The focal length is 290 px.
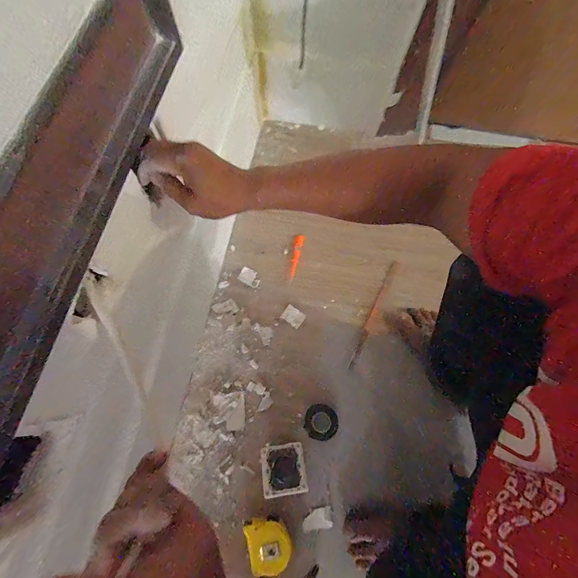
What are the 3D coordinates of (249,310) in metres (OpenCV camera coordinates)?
(-0.091, 0.049, 0.660)

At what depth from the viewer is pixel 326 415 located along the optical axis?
599 mm

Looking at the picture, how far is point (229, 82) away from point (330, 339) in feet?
2.217

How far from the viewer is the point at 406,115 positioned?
0.745 m

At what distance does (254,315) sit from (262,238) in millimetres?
201

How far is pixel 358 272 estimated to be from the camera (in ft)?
2.332

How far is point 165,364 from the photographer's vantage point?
2.017 ft

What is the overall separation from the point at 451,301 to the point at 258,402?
0.415 meters

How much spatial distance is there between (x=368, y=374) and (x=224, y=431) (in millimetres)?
320

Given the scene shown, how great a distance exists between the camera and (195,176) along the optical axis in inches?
13.61

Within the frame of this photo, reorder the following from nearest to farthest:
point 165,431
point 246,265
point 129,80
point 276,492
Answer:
point 129,80 < point 276,492 < point 165,431 < point 246,265

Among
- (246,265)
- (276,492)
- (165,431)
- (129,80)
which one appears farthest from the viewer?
(246,265)

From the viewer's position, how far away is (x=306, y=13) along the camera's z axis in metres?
0.591

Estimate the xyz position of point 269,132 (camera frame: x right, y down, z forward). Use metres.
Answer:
(-0.054, -0.443, 0.821)

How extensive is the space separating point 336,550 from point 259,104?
1.008 metres

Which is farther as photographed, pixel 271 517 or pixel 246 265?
pixel 246 265

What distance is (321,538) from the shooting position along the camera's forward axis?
53.3 cm

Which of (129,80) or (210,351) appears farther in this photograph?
(210,351)

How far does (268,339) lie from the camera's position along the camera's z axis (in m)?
0.648

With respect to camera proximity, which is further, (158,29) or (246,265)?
(246,265)

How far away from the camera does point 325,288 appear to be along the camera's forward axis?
69.6 centimetres

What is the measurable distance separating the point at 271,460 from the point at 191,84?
867 mm

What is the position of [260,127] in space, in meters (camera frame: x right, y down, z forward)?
(-0.080, -0.451, 0.811)
